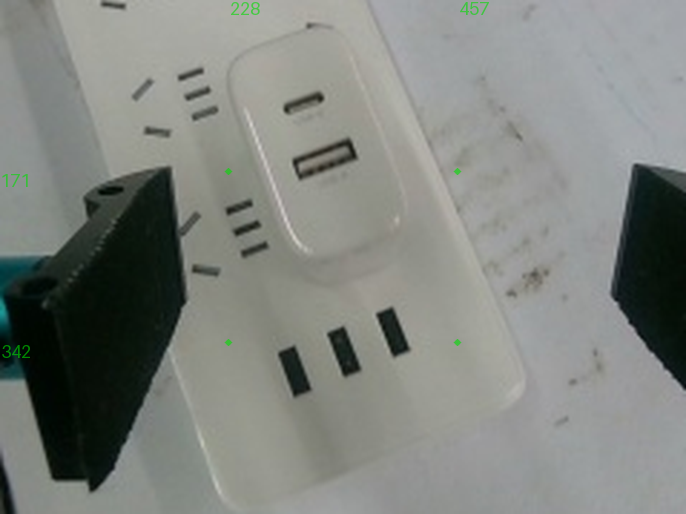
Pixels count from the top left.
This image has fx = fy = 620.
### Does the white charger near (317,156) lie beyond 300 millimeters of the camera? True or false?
False

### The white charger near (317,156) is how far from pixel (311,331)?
46 millimeters

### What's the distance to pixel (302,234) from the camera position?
165 millimeters

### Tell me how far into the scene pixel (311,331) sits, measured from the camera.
164 millimeters

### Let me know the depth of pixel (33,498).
184 millimeters

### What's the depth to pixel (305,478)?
158 millimeters

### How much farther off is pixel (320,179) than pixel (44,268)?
85 millimeters

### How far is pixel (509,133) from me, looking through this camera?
205 millimeters

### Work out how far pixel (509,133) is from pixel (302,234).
85 millimeters

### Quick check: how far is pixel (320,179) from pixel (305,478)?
77 millimeters

